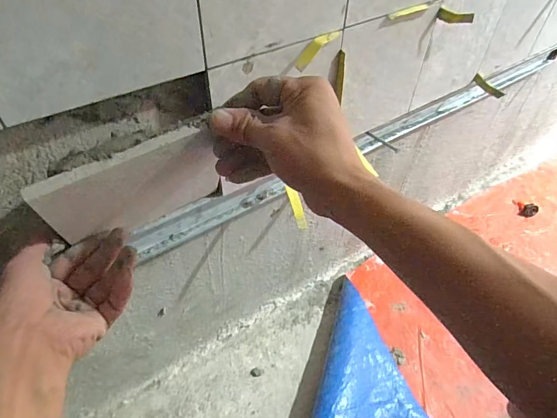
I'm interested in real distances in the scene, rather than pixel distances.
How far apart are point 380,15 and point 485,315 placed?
1.026 feet

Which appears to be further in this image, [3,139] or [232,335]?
[232,335]

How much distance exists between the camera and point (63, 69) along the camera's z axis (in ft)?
0.84

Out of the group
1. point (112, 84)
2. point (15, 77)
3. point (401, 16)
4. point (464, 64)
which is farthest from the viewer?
point (464, 64)

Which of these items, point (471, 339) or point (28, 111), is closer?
point (471, 339)

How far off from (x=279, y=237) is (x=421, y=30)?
1.106ft

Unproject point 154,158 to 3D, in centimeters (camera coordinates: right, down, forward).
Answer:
(-9.0, -3.7, 27.9)

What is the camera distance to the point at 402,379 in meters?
0.66

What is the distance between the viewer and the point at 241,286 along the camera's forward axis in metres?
0.63

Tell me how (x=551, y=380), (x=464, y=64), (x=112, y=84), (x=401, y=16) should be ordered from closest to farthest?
1. (x=551, y=380)
2. (x=112, y=84)
3. (x=401, y=16)
4. (x=464, y=64)

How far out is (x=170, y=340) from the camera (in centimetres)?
60.3

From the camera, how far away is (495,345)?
22.7 cm

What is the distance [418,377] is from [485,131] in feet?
1.74

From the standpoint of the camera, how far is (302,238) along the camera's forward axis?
64.5cm

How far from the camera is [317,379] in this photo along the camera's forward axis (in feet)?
2.18

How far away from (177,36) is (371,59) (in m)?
0.24

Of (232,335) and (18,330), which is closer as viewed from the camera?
(18,330)

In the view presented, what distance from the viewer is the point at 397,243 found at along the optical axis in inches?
9.84

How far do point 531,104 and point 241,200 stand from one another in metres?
0.80

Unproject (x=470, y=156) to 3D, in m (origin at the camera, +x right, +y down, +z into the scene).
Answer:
(0.438, -0.119, 0.879)

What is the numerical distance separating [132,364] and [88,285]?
11.65 inches

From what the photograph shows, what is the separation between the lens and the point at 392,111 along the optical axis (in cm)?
53.2

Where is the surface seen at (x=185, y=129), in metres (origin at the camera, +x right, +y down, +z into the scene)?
(-0.067, -0.058, 0.278)
